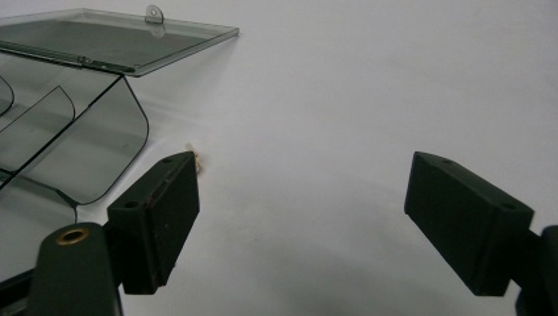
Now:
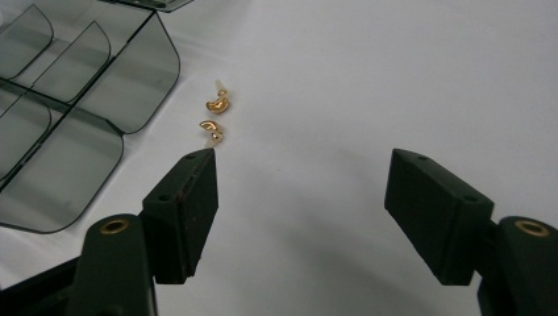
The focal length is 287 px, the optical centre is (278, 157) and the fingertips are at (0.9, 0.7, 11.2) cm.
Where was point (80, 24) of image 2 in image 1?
[45, 90]
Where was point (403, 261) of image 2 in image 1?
out of view
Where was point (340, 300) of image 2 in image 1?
out of view
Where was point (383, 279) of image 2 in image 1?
out of view
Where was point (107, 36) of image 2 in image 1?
[72, 101]
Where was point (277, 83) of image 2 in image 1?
[252, 145]
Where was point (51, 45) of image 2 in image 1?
[10, 111]
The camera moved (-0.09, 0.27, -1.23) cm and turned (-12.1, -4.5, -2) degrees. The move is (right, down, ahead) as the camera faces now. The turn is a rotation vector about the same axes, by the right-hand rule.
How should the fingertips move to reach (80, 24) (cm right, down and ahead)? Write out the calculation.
Match in image 1: (45, 90)
Lens distortion: small, but the parallax is too slight for a reliable depth
Estimated depth ≈ 21.6 cm
Right of the camera ≈ -15.0 cm
Down from the camera ≈ -10.2 cm
Offset = (right, down, depth) − fingertips = (-15.0, -10.2, 21.6) − (0.9, 0.7, 11.2) = (-15.9, -10.9, 10.4) cm
Is that point where the fingertips would close? no
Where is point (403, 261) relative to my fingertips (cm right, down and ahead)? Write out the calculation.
Match in image 1: out of view, so can't triangulate
Estimated depth ≈ 12.4 cm
Right of the camera = (x − centre x) × depth ÷ focal length = (403 − 278) × 12.4 ÷ 287 = 5.4 cm
Down from the camera = (y − centre y) × depth ÷ focal length = (261 − 157) × 12.4 ÷ 287 = 4.5 cm
Offset = (right, down, depth) − fingertips = (5.4, 4.5, 12.4) − (0.9, 0.7, 11.2) = (4.5, 3.8, 1.2) cm
Is that point where the fingertips would close? no
